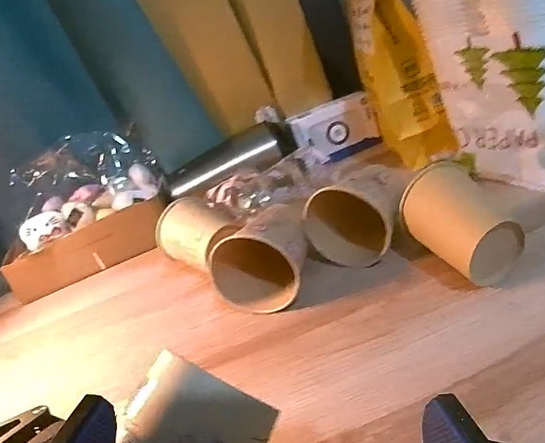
Estimate the camera's range to the yellow bag. Answer in a sentence. -> From the viewpoint of this photo, the yellow bag is 44.1 cm away.
Locate the cardboard tray and estimate the distance from the camera (centimetres). -> 82,247, 51.5 cm
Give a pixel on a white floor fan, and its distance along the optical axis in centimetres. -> I can't see the white floor fan here.
Please determine whether the spot at 23,304 is closer to the camera than the spot at 317,383. Answer yes or no. -> No.
